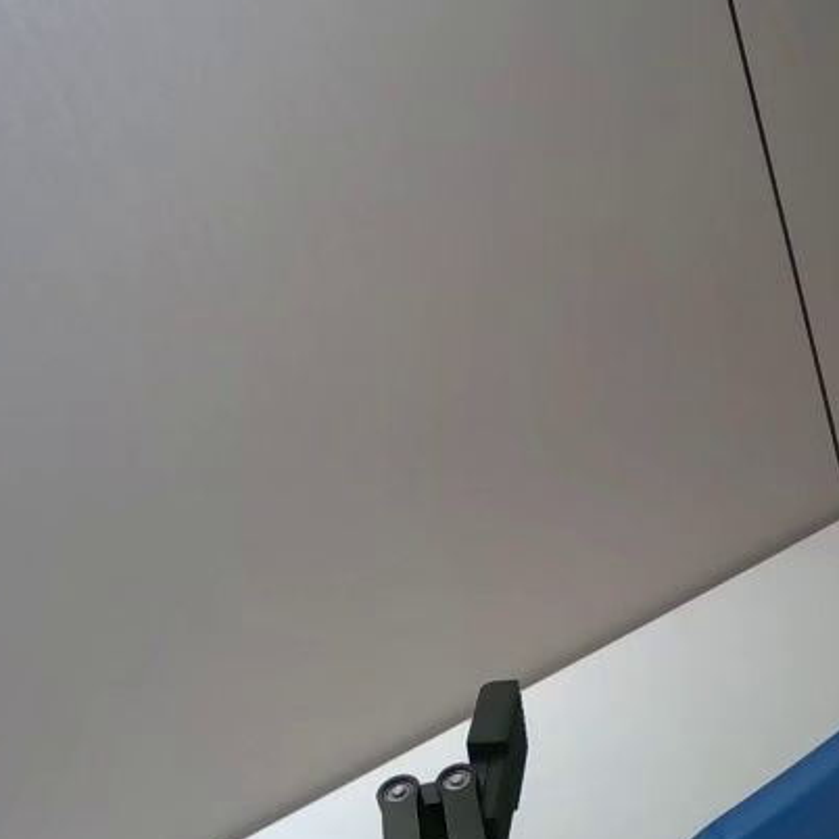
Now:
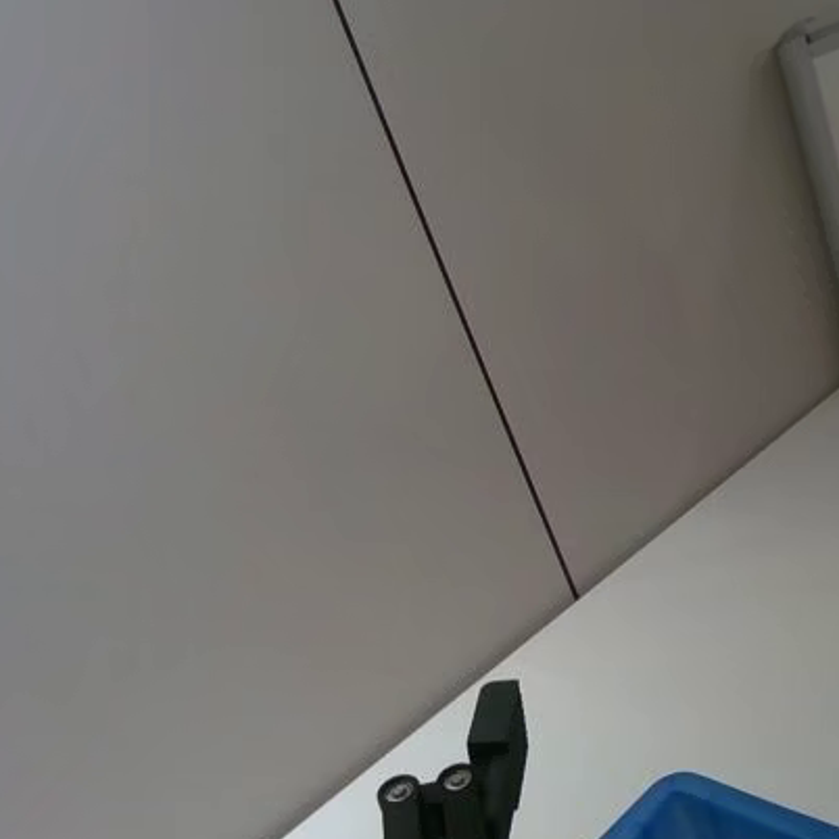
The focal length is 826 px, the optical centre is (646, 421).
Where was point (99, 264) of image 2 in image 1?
[490, 152]
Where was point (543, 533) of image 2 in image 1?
[828, 442]
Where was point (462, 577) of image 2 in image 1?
[749, 470]
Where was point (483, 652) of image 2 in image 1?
[758, 542]
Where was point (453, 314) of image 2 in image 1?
[774, 221]
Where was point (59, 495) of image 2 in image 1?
[445, 344]
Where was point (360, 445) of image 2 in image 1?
[676, 335]
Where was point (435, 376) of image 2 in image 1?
[749, 279]
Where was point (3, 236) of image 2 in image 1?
[426, 126]
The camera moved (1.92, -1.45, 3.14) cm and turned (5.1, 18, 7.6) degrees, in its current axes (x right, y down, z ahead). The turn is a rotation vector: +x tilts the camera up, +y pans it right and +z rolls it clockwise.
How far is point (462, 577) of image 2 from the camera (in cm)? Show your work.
Same point in image 1: (749, 470)
Lens distortion: small
Corrected for the turn = (749, 470) rotated by (-5.1, -18, -7.6) degrees = (498, 549)
Disparity in x = 498 - 462 = 36 px
Pixels from centre = 498 - 646 = -148 px
Depth = (focal length × move right - pixels from centre × move ahead) / disparity = (826 × 1.92 - (-148) × 3.14) / 36 = (1585.92 - (-464.72)) / 36 = 2050.64 / 36 = 57.0 cm
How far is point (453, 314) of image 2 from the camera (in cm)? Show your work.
Same point in image 1: (774, 221)
Lens distortion: small
Corrected for the turn = (774, 221) rotated by (-5.1, -18, -7.6) degrees = (490, 299)
Disparity in x = 490 - 453 = 37 px
Pixels from centre = 490 - 646 = -156 px
Depth = (focal length × move right - pixels from centre × move ahead) / disparity = (826 × 1.92 - (-156) × 3.14) / 37 = (1585.92 - (-489.84)) / 37 = 2075.76 / 37 = 56.1 cm
